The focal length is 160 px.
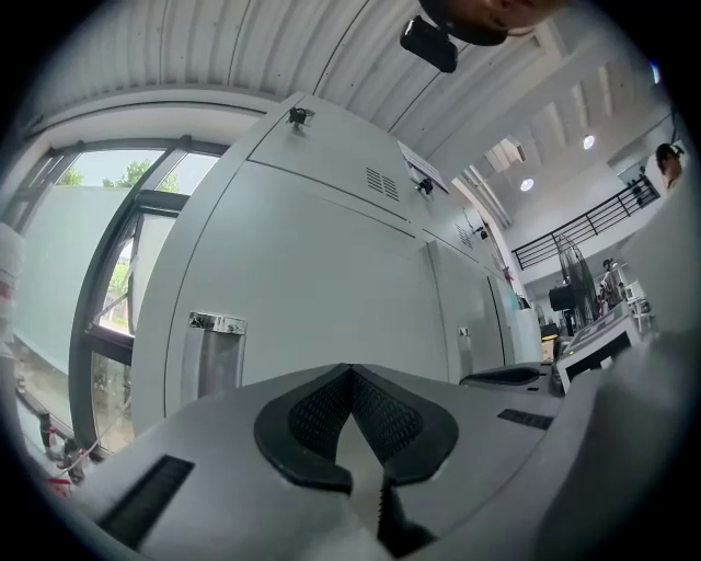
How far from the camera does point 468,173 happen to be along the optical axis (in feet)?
11.108

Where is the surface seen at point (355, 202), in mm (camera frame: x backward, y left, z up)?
(-214, -6, 108)

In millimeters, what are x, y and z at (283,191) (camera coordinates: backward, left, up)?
(-163, 75, 100)

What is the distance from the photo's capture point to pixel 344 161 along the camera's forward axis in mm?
243

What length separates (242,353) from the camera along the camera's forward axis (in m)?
0.099

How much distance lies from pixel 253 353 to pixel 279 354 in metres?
0.019

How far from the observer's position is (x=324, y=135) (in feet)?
0.824

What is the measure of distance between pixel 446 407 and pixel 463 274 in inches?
12.82

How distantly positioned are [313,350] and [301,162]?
0.231m

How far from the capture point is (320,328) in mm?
133

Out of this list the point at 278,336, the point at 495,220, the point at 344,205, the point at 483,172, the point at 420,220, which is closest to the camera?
the point at 278,336

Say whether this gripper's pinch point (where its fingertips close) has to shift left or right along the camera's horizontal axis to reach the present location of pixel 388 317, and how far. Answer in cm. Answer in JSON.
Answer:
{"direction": "right", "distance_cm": 3.2}

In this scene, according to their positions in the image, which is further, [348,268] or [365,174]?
[365,174]

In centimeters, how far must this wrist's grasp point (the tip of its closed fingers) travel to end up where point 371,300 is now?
6.8

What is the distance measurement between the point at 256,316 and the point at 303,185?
15.8 centimetres

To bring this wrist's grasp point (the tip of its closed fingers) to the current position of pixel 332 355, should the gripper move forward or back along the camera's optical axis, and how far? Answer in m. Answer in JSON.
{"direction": "forward", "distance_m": 0.020}

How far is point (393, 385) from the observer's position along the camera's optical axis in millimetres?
75

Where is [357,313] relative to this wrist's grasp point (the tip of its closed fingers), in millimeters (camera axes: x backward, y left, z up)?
(-45, 2, 22)

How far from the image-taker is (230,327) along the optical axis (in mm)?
101

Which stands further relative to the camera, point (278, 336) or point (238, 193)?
point (238, 193)

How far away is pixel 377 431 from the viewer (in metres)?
0.072

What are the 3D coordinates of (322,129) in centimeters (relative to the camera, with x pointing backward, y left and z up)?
(-25.8, 5.6, 29.9)

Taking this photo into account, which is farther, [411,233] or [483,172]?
[483,172]

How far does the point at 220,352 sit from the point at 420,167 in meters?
0.617

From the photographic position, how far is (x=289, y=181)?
0.564 feet

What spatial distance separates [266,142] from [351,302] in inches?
9.71

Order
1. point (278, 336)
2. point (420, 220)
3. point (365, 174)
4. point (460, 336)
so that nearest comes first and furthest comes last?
1. point (278, 336)
2. point (460, 336)
3. point (365, 174)
4. point (420, 220)
